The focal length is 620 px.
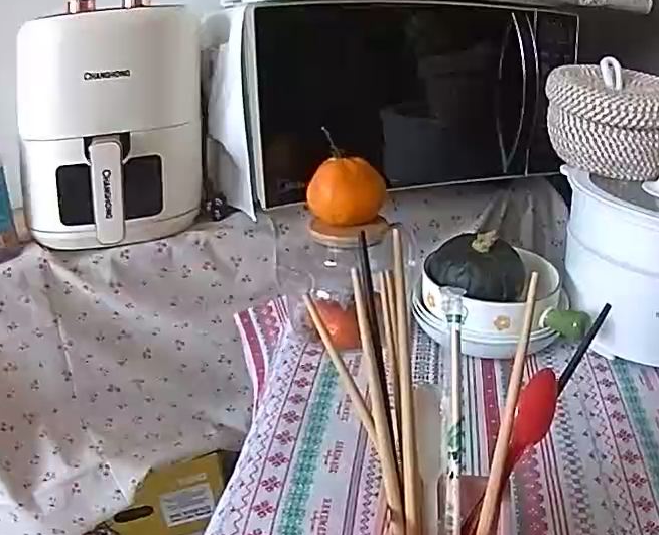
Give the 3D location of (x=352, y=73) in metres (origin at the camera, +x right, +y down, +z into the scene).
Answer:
(0.022, -0.227, 0.696)

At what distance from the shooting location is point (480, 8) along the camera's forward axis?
2.343 ft

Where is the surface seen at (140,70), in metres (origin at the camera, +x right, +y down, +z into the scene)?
(-0.216, -0.232, 0.666)

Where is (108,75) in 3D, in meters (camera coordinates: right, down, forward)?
(-0.249, -0.226, 0.651)

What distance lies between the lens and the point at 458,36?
72.4 centimetres

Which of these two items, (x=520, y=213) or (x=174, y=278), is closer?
(x=174, y=278)

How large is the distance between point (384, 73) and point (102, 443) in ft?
1.863

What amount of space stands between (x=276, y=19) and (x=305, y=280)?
0.288 metres

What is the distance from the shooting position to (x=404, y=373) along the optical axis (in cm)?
33.4

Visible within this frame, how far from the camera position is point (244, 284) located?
788 millimetres

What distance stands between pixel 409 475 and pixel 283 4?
51.7cm

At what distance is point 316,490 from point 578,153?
453 millimetres

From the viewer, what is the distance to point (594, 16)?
946 mm

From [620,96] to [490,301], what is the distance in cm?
26.1

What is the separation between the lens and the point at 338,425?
0.542 m

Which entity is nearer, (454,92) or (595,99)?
(595,99)

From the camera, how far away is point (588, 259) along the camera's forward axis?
2.003 ft

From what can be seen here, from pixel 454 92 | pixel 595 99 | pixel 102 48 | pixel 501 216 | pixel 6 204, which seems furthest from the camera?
pixel 501 216

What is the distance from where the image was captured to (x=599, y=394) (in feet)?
1.852

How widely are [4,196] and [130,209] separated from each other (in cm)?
16.5

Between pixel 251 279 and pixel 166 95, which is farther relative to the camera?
pixel 251 279

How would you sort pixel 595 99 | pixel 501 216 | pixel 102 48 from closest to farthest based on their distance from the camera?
pixel 595 99
pixel 102 48
pixel 501 216

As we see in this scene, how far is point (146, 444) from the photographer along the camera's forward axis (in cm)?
75.4
